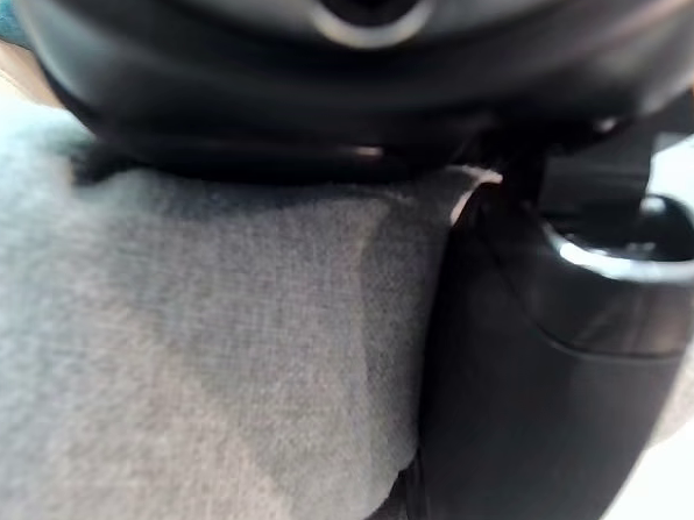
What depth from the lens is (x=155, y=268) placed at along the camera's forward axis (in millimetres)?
61

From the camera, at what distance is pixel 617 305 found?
48mm

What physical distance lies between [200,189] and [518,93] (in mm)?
56

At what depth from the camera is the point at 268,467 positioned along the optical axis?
0.207 feet

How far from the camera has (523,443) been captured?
6.1 cm

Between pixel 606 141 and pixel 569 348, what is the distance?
33mm

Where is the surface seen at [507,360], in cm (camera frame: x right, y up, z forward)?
(2.8, -1.7, 5.8)

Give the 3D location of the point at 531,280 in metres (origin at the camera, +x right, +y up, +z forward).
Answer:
(0.029, -0.003, 0.053)

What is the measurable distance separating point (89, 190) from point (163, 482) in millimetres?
50

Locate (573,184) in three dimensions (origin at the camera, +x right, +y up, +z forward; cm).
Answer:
(3.5, 1.2, 5.2)

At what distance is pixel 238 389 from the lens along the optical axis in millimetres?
61

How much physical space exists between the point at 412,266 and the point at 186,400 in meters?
0.047

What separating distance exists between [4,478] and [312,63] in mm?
70

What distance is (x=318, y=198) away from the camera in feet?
0.225

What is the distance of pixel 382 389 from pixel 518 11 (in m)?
0.064

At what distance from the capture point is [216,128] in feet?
0.187

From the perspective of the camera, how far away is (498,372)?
0.194 feet

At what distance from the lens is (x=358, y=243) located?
0.222ft
